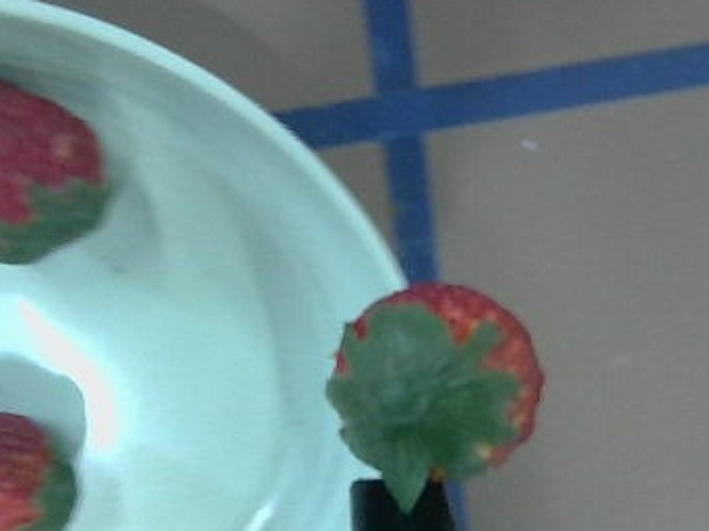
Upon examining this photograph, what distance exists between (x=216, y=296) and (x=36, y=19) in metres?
0.07

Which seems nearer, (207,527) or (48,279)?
(48,279)

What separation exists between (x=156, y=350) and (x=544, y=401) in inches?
4.07

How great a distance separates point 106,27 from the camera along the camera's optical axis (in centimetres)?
18.1

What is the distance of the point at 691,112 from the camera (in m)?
0.23

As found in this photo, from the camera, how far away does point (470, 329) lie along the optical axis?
5.66 inches

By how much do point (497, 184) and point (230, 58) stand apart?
0.07m

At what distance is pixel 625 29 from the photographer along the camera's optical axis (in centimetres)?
22.2

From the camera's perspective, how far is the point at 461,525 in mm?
269

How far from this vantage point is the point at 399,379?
145mm

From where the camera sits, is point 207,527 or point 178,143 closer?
point 178,143

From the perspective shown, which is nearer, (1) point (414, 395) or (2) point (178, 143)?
(1) point (414, 395)

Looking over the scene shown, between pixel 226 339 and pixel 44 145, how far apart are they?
0.06m

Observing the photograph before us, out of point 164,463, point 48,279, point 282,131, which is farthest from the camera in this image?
point 164,463

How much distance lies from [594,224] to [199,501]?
0.12m

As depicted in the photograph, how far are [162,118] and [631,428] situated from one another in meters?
0.15

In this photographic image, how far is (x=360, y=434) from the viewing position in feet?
0.48

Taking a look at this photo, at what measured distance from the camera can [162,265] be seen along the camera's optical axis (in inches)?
8.59

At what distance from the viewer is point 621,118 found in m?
0.23

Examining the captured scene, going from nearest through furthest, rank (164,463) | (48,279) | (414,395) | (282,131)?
(414,395), (282,131), (48,279), (164,463)

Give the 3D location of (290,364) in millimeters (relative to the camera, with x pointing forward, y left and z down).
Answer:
(229, 15, 24)

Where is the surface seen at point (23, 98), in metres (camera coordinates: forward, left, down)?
(0.194, 0.066, -0.034)

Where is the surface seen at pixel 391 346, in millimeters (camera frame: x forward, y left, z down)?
(144, -6, 12)
